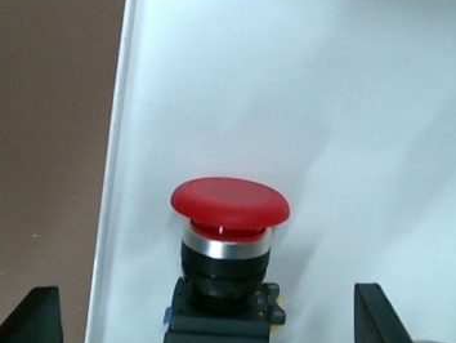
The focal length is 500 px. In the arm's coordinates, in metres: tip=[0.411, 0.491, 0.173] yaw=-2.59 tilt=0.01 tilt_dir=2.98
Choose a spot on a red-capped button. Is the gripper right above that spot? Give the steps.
Red-capped button: pixel (241, 205)
Where the gripper would land: (211, 255)
Offset right in the image ≈ 0.012 m
Offset up in the image ≈ 0.020 m
Image right, in the arm's axes = (cos(yaw), sin(yaw)) = (cos(-2.59), sin(-2.59)) = (-0.852, -0.524)
Image up, in the arm's axes = (-sin(yaw), cos(yaw)) = (0.524, -0.852)
Move = offset right * image right + offset up * image up = 0.012 * (-0.852, -0.524) + 0.020 * (0.524, -0.852) = (0.000, -0.023) m
New position = tip + move = (0.411, 0.491) + (0.000, -0.023) = (0.411, 0.468) m
Length of the move = sqrt(0.000^2 + (-0.023)^2) = 0.023 m
Lined up (within 0.02 m)? 0.023 >= 0.02, so no
